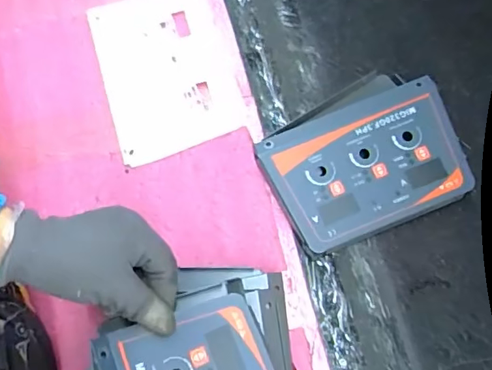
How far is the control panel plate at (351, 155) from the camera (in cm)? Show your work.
Edges: (277, 198), (452, 123)
Physical size ≈ 19.1 cm
Size in the image = √((452 − 277)² + (198 − 123)²) = 190 px
Focal length ≈ 500 px
Distance = focal length × physical size ÷ size in the image = 500 × 19.1 ÷ 190 = 50.3 cm
